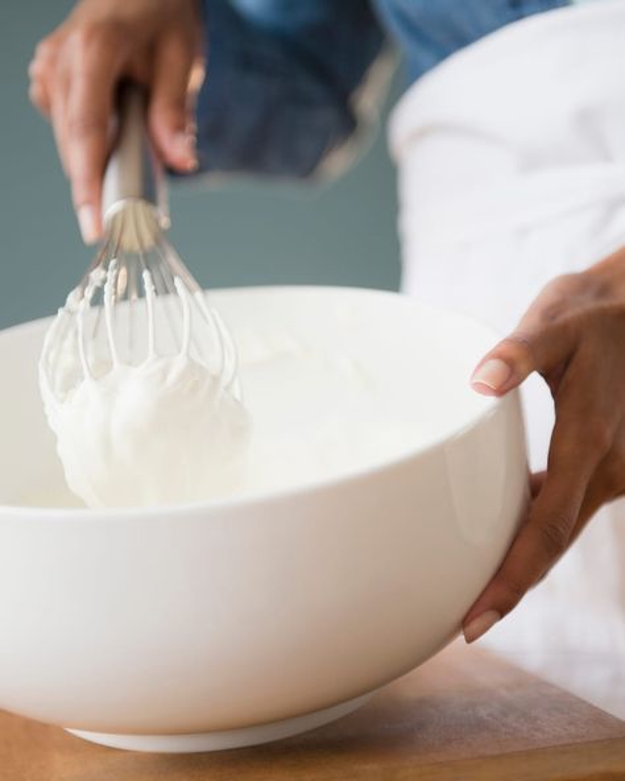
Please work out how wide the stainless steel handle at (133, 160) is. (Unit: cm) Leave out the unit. 2
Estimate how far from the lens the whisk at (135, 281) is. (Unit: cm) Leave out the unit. 79
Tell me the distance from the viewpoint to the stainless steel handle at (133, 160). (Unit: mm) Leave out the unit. 847
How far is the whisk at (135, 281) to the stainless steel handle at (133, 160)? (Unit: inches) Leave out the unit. 3
